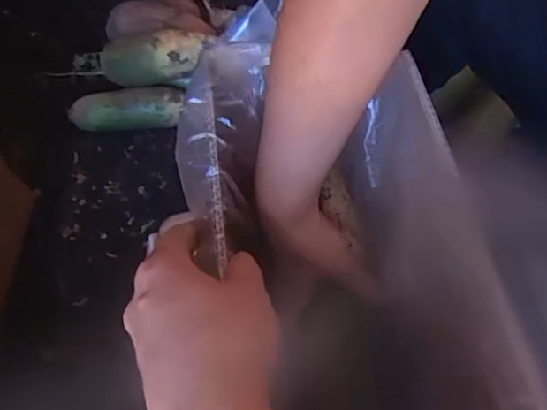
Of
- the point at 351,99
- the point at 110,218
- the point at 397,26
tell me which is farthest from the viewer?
the point at 110,218

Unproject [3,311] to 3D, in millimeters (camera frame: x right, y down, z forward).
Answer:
(-300, 118, 592)

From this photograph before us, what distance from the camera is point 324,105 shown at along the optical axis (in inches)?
11.16

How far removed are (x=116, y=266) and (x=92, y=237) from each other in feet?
0.17

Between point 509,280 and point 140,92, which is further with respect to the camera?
point 140,92

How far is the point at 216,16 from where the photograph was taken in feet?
2.77

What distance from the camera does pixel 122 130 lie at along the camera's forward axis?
0.76 m

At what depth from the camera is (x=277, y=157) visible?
1.050 ft

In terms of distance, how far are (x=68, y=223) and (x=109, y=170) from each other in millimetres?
94

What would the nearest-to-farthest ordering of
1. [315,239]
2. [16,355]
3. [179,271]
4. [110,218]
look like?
[179,271] < [315,239] < [16,355] < [110,218]

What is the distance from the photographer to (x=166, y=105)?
72.8 centimetres

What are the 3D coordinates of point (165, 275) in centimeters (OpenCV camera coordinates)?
(-4.6, 3.0, 22.5)

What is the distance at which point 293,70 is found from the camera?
10.71 inches

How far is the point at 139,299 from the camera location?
8.92 inches

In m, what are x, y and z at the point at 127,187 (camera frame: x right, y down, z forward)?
(-0.198, -0.024, 0.719)

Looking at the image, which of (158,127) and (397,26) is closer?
(397,26)

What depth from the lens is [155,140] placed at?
29.79 inches

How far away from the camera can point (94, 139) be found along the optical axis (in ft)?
2.50

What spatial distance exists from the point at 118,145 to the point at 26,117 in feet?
0.43

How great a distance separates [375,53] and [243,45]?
0.12 m

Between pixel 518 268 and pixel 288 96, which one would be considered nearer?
pixel 288 96

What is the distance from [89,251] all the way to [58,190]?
11.0 cm
